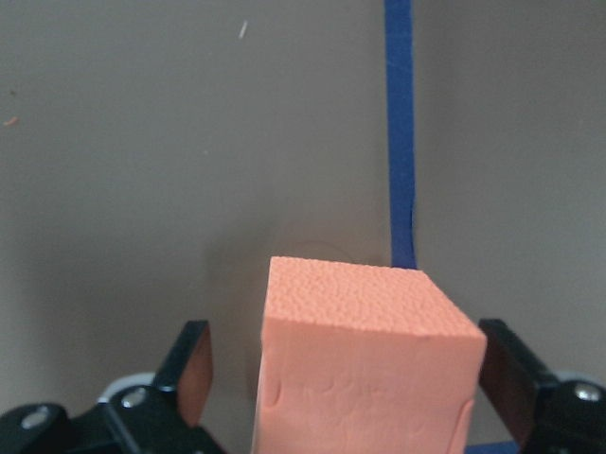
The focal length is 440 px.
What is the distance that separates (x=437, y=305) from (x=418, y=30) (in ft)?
0.325

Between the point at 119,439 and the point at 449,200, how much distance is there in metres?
0.136

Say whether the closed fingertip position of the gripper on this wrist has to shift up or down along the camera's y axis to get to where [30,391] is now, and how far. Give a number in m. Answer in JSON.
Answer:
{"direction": "down", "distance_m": 0.029}

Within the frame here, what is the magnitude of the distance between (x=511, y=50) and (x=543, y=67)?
0.014m

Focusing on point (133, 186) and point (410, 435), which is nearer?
point (410, 435)

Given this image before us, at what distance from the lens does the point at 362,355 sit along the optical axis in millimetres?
112

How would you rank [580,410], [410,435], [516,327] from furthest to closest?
1. [516,327]
2. [410,435]
3. [580,410]

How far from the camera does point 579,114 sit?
6.66 inches

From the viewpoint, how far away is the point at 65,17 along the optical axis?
0.507 ft

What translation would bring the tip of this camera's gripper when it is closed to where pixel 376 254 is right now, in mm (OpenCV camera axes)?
(14, -27, 16)

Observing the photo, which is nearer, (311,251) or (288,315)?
(288,315)

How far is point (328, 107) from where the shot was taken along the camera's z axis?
0.538 feet

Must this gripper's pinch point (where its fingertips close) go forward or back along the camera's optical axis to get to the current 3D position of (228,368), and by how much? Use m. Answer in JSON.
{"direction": "forward", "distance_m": 0.022}

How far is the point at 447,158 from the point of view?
0.170 meters

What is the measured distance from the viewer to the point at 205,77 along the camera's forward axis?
160mm

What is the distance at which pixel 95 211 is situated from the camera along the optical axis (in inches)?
6.58

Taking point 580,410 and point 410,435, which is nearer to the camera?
point 580,410

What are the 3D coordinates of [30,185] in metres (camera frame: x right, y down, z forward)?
(-0.104, -0.015, 0.164)

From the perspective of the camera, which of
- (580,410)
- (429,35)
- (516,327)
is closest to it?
(580,410)

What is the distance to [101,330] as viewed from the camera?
0.576 feet

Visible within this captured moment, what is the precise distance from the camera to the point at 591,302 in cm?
18.3

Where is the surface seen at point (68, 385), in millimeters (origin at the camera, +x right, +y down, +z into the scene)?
(-98, 65, 179)

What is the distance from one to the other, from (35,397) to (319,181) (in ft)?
0.476

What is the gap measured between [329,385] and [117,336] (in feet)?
0.338

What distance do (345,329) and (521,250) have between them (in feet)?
0.337

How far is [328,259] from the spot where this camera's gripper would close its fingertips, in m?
0.030

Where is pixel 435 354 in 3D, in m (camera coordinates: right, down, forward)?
(0.032, 0.033, 0.113)
